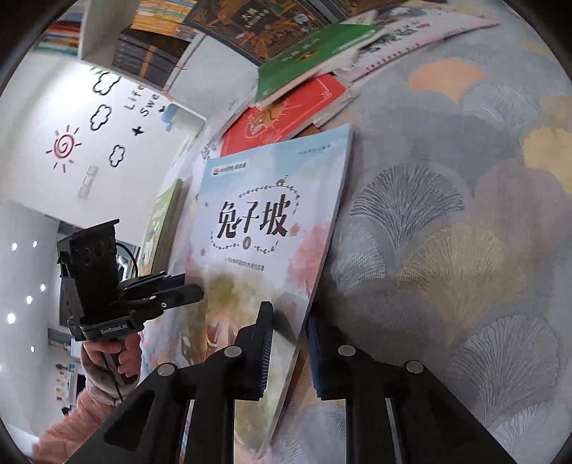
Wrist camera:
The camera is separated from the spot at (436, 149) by 84 millimeters.
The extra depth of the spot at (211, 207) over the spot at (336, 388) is 155 millimeters.
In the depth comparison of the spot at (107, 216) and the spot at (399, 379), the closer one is the spot at (399, 379).
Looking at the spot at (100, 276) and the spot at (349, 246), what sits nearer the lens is the spot at (349, 246).
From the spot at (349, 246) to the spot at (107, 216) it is 1774 millimeters.
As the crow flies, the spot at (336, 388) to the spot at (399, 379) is 23 millimeters.
